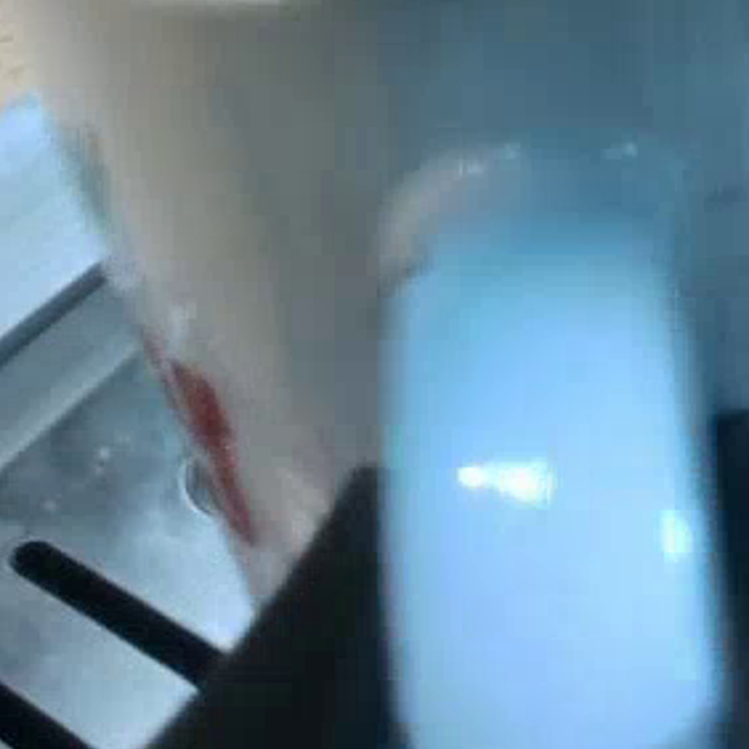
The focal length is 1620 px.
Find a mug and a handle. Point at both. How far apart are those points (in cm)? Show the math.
Mug: pixel (606, 168), depth ~ 10.0 cm
Handle: pixel (553, 628), depth ~ 8.1 cm
Difference in the image plane ~ 2.4 cm
Depth difference = 10.0 - 8.1 = 1.9 cm
Straight-line distance = sqrt(difference in the image plane**2 + depth difference**2) = sqrt(2.4**2 + 1.9**2) = 3.1 cm
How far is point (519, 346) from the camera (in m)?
0.089
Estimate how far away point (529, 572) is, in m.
0.082
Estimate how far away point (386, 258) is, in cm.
10.6
